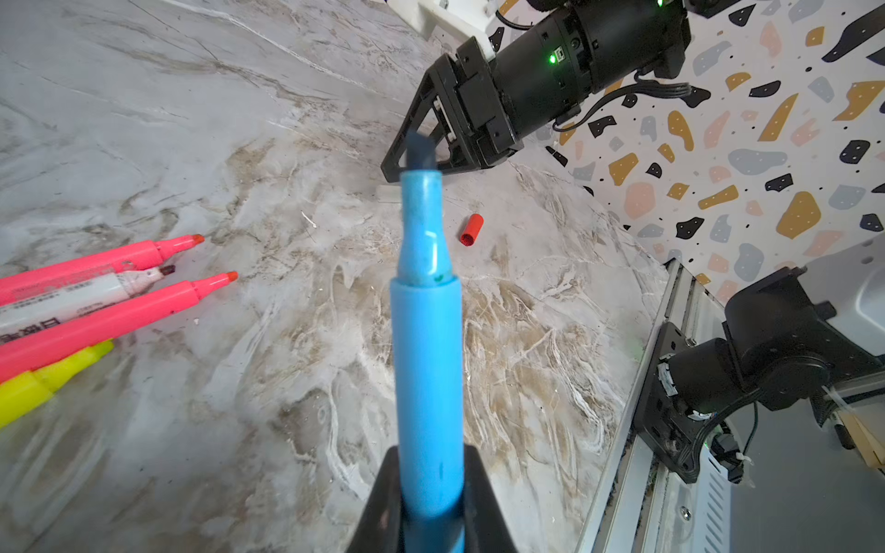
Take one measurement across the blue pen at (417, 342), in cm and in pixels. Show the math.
Actual size ≈ 1.4 cm
Edge pixels: (393, 343), (461, 342)
Size in the image = sqrt((461 - 393)^2 + (343 - 342)^2) = 68 px
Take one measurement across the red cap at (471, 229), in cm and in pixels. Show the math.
Actual size ≈ 3.8 cm
Edge pixels: (464, 245), (479, 214)
Size in the image = sqrt((479 - 464)^2 + (245 - 214)^2) = 34 px
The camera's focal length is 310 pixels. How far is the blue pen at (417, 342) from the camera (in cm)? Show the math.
Distance from the camera = focal length * actual size / size in the image = 310 * 1.4 / 68 = 6.4 cm
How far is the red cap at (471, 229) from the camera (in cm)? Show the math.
Distance from the camera = focal length * actual size / size in the image = 310 * 3.8 / 34 = 34.6 cm
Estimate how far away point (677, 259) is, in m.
0.58
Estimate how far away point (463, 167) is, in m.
0.22
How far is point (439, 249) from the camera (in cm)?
6.0
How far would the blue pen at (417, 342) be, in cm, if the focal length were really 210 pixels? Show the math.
Distance from the camera = focal length * actual size / size in the image = 210 * 1.4 / 68 = 4.3 cm
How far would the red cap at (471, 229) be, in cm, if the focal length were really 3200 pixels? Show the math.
Distance from the camera = focal length * actual size / size in the image = 3200 * 3.8 / 34 = 357.6 cm
